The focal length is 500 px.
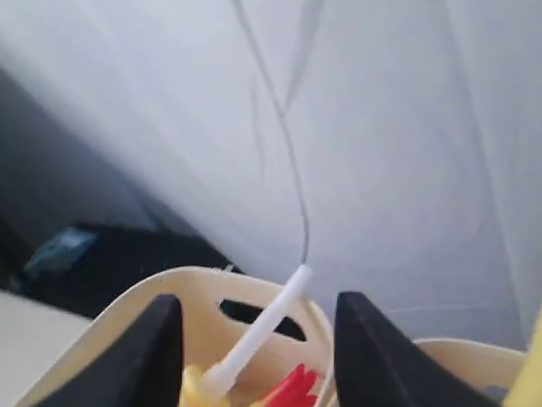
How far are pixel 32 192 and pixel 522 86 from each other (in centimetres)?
122.4

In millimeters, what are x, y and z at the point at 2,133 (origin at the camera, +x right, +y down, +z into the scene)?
(-581, -152, 1078)

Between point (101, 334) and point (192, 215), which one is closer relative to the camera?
point (101, 334)

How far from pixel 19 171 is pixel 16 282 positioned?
363 mm

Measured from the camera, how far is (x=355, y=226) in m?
0.451

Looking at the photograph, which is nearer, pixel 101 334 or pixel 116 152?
pixel 101 334

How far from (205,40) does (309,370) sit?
0.253 metres

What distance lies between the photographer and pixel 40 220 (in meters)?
1.381

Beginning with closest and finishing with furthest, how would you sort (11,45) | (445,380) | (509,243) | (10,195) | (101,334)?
1. (445,380)
2. (101,334)
3. (509,243)
4. (11,45)
5. (10,195)

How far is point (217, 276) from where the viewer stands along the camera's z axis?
353 mm

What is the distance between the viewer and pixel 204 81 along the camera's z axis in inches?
16.48

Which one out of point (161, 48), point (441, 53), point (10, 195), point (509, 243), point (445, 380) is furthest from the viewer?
point (10, 195)

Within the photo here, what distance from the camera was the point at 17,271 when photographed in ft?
3.038

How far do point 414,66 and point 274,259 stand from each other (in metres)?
0.312

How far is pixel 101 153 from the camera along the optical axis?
2.989 ft

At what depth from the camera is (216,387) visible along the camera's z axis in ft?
0.960

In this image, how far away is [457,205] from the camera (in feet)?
1.233

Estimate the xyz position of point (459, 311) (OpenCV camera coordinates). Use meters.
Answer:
(0.167, 0.096, 0.455)

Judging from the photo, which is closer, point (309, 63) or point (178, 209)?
point (309, 63)

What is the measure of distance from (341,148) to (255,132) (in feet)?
0.263

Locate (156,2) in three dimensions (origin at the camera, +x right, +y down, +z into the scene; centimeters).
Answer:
(-8.9, -15.5, 38.6)

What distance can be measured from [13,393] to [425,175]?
47.6cm

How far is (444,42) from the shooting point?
29.9 centimetres
